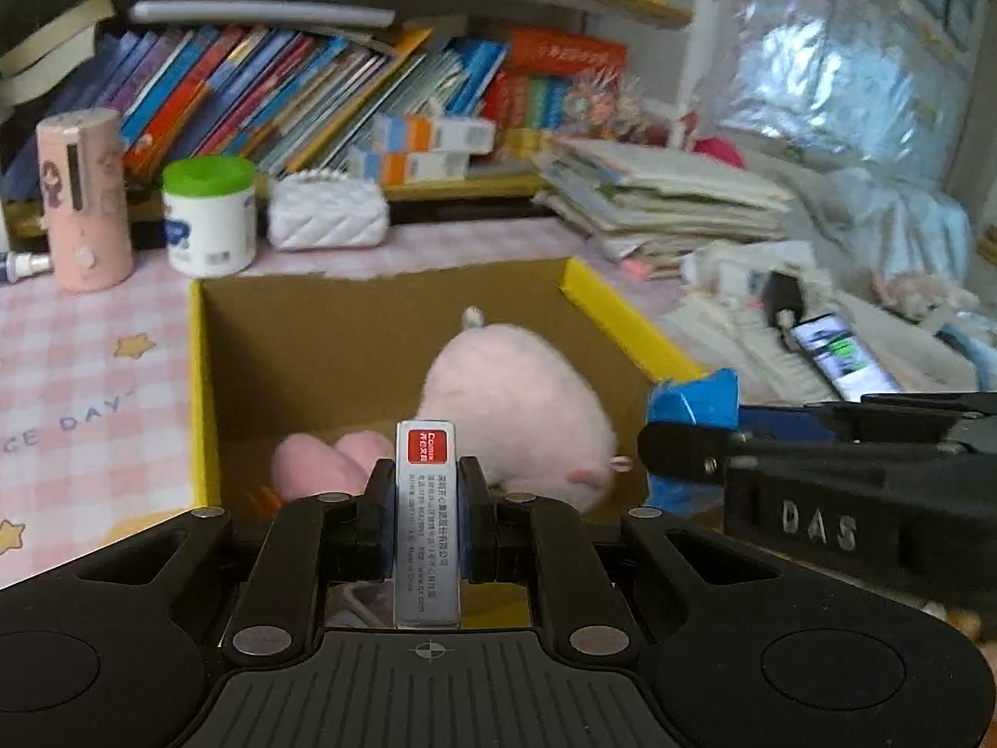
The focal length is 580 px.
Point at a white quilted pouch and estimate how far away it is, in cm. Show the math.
Location: (328, 210)
Edges: (267, 212), (388, 207)
Apparent span = √((388 - 267)² + (212 - 207)²) = 121 px
Physical span ≈ 12.7 cm
Depth = focal length × physical span / apparent span = 580 × 12.7 / 121 = 60.9 cm
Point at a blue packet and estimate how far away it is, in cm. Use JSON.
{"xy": [694, 402], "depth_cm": 18.5}
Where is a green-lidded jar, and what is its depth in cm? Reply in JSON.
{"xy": [210, 217], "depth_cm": 50.3}
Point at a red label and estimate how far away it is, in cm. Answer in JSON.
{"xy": [426, 526], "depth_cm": 11.9}
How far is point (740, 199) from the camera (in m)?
0.64
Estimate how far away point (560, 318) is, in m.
0.39
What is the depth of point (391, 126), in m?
0.68
